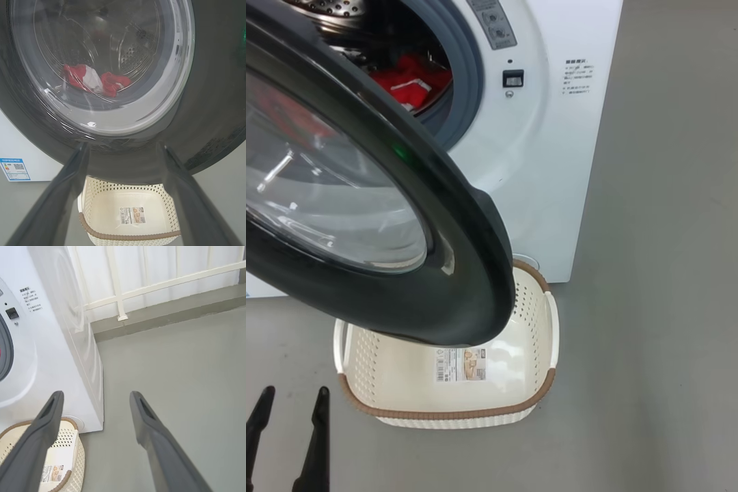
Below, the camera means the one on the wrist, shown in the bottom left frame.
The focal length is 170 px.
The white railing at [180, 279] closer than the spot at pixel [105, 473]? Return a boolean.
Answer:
False
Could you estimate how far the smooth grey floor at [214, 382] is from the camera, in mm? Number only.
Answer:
751
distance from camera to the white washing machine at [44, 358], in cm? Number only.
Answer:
40.4
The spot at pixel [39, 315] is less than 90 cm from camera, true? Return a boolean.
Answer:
True
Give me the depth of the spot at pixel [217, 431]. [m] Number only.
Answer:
0.570
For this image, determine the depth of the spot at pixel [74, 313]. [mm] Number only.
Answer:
535
